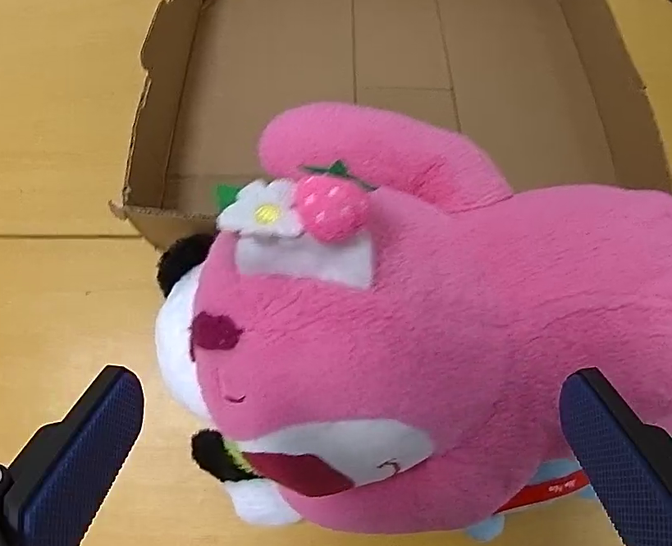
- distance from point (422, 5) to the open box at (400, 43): 3 inches
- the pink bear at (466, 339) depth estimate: 7 inches
